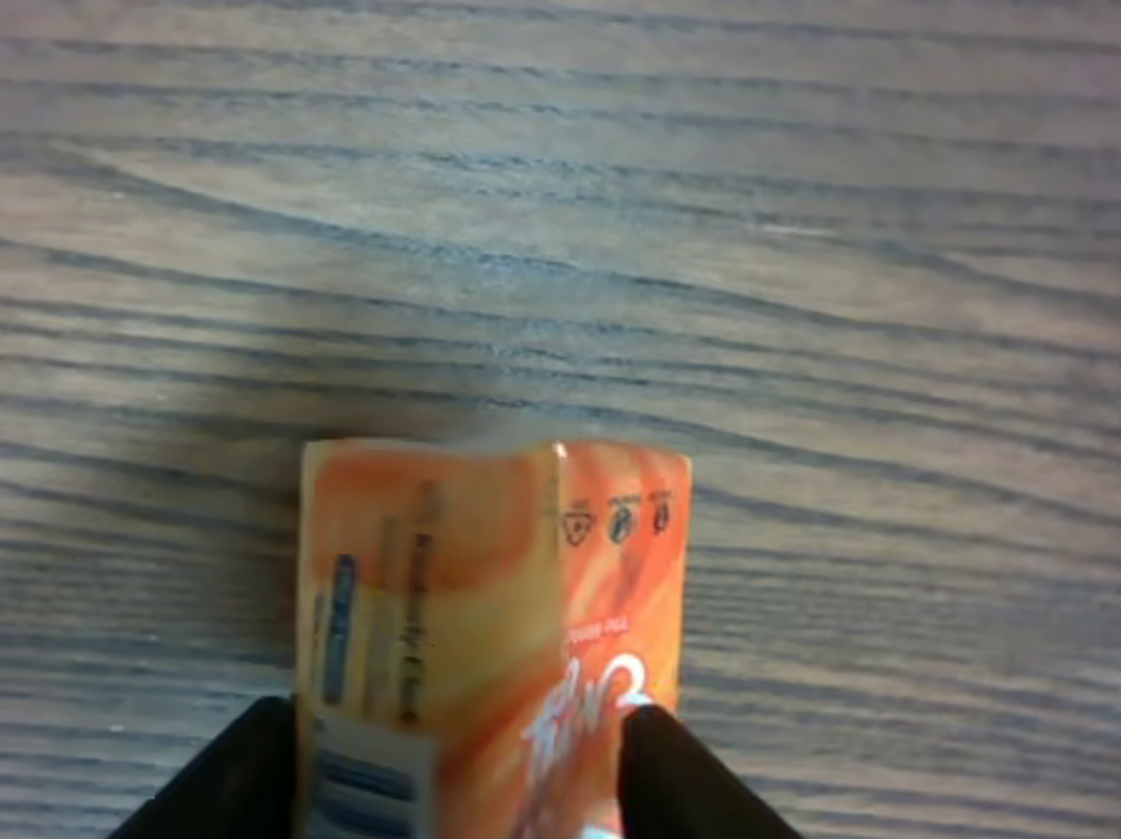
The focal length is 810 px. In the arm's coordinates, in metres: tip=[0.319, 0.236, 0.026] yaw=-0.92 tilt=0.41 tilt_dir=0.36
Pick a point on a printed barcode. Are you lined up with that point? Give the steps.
Printed barcode: at (370, 802)
Where the gripper would land: (465, 744)
Error right in the image: about -0.011 m
Error up in the image: about 0.002 m
Image right, in the arm's axes = (cos(yaw), sin(yaw)) = (cos(-0.92), sin(-0.92)) = (0.606, -0.796)
Image up, in the arm's axes = (-sin(yaw), cos(yaw)) = (0.796, 0.606)
Move = error right * image right + error up * image up = -0.011 * (0.606, -0.796) + 0.002 * (0.796, 0.606) = (-0.005, 0.010) m
Target = tip + move = (0.319, 0.236) + (-0.005, 0.010) = (0.314, 0.246) m
Distance to move = sqrt((-0.005)^2 + 0.010^2) = 0.011 m
Lined up (within 0.02 m)? 0.011 < 0.02, so yes
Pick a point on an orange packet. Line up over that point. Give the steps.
Orange packet: at (493, 563)
Where the gripper would land: (465, 744)
Error right in the image: about 0.000 m
Error up in the image: about 0.025 m
Image right, in the arm's axes = (cos(yaw), sin(yaw)) = (cos(-0.92), sin(-0.92)) = (0.606, -0.796)
Image up, in the arm's axes = (-sin(yaw), cos(yaw)) = (0.796, 0.606)
Move = error right * image right + error up * image up = 0.000 * (0.606, -0.796) + 0.025 * (0.796, 0.606) = (0.020, 0.015) m
Target = tip + move = (0.319, 0.236) + (0.020, 0.015) = (0.339, 0.251) m
Distance to move = sqrt(0.020^2 + 0.015^2) = 0.025 m
Lined up before the move (within 0.02 m)? 0.025 >= 0.02, so no
